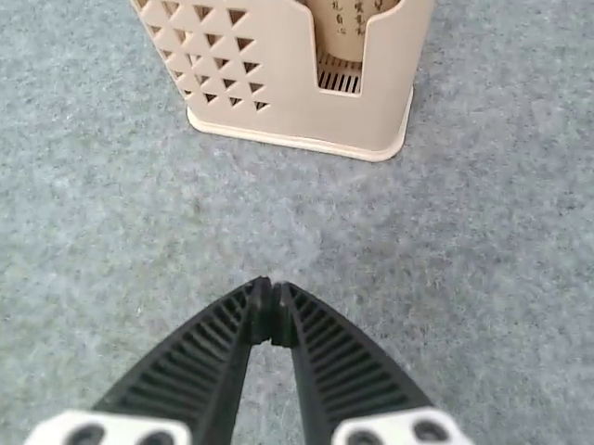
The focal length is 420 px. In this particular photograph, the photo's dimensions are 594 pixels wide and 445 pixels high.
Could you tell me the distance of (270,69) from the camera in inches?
8.42

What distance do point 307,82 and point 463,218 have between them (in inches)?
4.61

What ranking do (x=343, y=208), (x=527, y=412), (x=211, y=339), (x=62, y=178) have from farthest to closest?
(x=62, y=178)
(x=343, y=208)
(x=527, y=412)
(x=211, y=339)

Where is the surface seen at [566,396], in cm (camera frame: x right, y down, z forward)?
(12.5, 8.3, 20.1)

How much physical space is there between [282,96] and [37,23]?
0.818 feet

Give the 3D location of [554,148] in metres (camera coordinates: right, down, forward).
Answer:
(0.152, -0.045, 0.257)

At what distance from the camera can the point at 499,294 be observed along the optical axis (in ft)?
0.73

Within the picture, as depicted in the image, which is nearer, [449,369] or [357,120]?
[449,369]

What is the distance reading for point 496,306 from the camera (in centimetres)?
22.1

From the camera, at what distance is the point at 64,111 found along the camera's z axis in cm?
29.8

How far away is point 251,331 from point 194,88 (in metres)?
0.18

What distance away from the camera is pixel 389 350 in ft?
0.71

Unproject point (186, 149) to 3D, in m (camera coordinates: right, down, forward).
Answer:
(-0.079, -0.048, 0.277)

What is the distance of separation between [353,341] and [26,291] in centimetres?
22.5

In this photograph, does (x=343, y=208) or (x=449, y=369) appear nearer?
(x=449, y=369)

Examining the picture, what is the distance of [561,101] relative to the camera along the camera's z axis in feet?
0.89

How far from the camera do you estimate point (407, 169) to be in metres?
0.26

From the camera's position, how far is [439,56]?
11.56 inches

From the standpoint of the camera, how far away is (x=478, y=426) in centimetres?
19.9

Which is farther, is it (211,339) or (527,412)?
(527,412)

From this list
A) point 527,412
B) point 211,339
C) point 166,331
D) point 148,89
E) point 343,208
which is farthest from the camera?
point 148,89

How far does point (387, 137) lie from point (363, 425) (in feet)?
0.64

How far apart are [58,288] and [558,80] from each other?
339 mm
